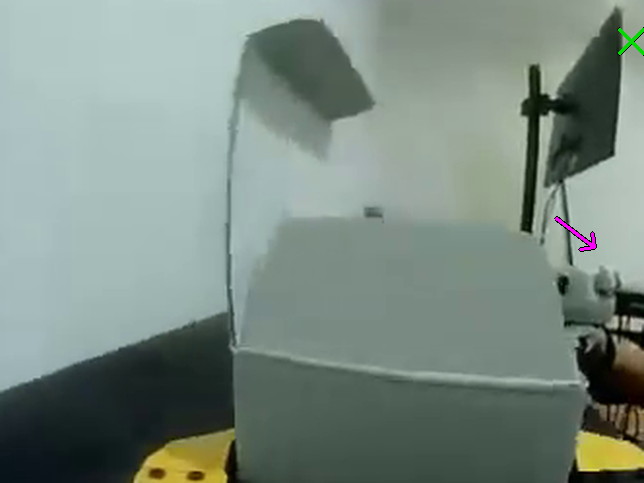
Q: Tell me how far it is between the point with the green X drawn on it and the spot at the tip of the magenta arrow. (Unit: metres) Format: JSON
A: {"answer_m": 1.46}
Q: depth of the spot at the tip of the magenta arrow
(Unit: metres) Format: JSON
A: {"answer_m": 2.15}
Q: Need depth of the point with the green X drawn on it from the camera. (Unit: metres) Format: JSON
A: {"answer_m": 1.91}
